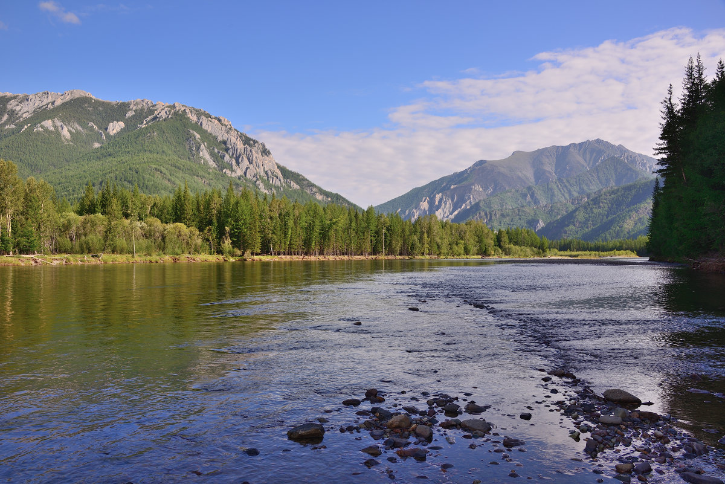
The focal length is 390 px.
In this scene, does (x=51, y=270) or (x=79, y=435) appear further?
(x=51, y=270)

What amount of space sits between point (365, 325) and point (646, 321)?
20.1m

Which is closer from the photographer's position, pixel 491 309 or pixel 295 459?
pixel 295 459

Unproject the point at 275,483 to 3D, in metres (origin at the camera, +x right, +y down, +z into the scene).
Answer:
(-1.77, 4.93, 8.02)

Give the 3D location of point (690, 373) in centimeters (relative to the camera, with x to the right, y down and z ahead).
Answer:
(1312, 527, 1573)

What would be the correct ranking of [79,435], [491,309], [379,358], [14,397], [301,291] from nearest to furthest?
[79,435] → [14,397] → [379,358] → [491,309] → [301,291]

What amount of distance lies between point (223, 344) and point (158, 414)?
8.95m

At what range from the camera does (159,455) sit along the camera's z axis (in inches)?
359

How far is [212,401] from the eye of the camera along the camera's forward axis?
12578 millimetres

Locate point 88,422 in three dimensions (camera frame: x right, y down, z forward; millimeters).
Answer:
(-7561, 4968, 10844)

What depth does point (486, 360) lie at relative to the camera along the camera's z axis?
18031mm

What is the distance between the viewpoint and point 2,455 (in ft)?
29.3

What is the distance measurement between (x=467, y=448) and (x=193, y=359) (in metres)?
12.6

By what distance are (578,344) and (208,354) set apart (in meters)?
19.2

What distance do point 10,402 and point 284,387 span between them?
26.9ft

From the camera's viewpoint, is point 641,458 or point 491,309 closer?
point 641,458

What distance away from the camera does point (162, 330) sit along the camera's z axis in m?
23.3

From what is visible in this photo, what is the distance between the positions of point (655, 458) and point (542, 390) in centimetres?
493

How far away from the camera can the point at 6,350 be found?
18.2 m

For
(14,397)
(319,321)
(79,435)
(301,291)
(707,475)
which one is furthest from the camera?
(301,291)

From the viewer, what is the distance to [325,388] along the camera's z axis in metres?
14.1

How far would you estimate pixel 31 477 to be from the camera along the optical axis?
8.13 meters

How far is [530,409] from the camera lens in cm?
1210
